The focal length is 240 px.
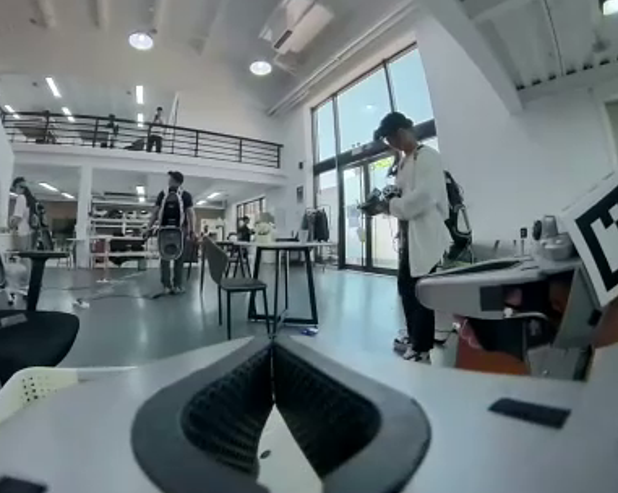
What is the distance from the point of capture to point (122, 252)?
4675mm

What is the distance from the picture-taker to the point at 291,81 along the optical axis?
18.797 feet

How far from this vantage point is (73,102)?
12.991 ft

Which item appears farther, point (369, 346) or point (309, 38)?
point (309, 38)

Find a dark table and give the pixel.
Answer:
(289, 250)

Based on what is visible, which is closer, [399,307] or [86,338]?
[86,338]

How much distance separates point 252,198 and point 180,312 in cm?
546.0

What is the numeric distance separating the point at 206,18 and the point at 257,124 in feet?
10.26

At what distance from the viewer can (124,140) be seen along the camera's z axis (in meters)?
4.59

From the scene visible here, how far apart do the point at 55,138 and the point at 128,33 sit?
10.823 ft

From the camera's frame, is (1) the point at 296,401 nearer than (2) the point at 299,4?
Yes

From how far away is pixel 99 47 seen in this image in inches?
134.65

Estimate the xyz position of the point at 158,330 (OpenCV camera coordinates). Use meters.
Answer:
(-1.254, 0.758, 1.827)

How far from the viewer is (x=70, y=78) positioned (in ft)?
11.12

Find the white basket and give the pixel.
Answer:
[30,385]

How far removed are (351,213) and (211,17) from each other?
5.63 m

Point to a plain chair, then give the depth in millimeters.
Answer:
(223,281), 1872 millimeters

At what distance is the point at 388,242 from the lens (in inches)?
188.20

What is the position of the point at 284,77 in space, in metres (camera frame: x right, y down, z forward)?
(-0.544, -4.759, 5.891)

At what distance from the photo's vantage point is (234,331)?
77.46 inches
